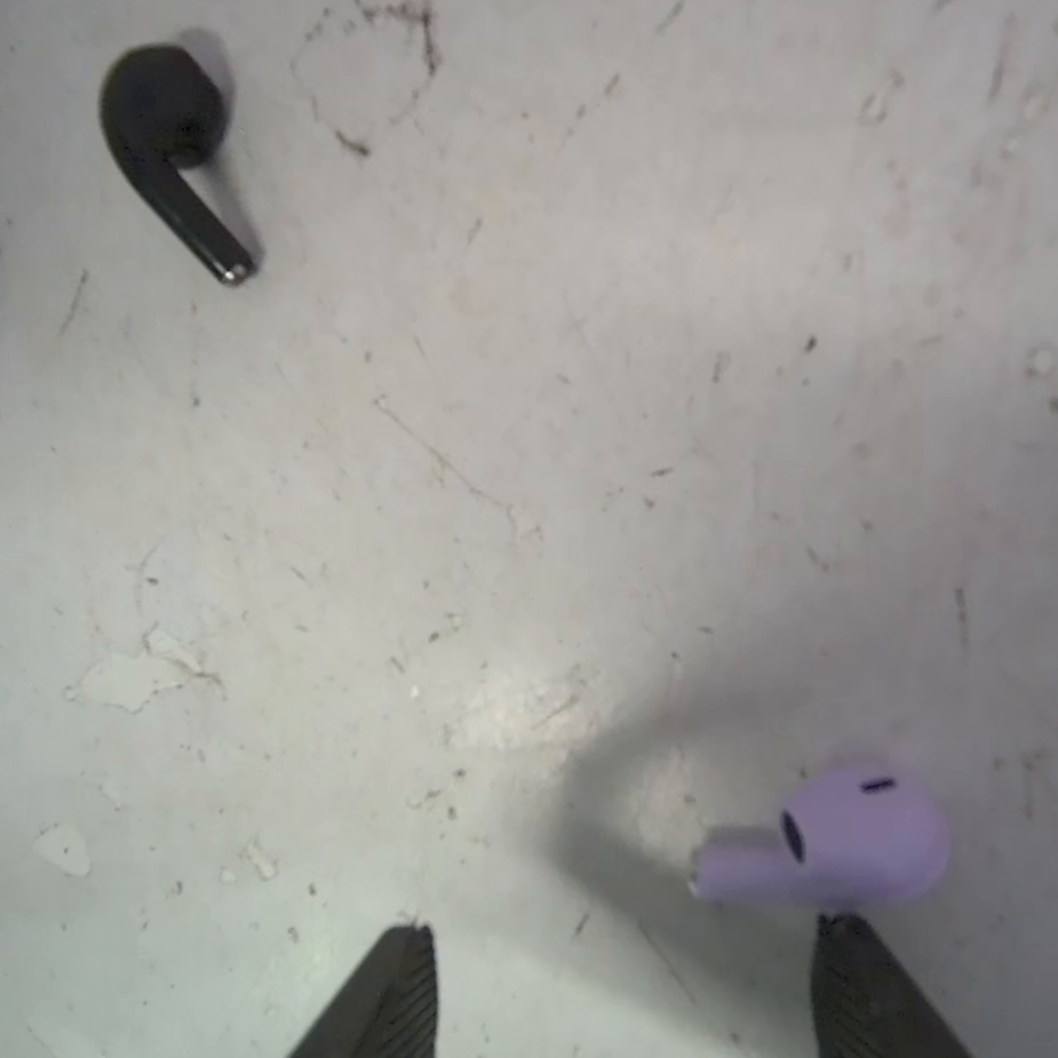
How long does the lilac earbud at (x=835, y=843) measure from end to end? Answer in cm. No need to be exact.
3
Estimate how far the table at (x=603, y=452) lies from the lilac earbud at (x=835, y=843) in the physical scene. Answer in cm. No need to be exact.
5
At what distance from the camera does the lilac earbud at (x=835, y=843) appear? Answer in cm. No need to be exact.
9
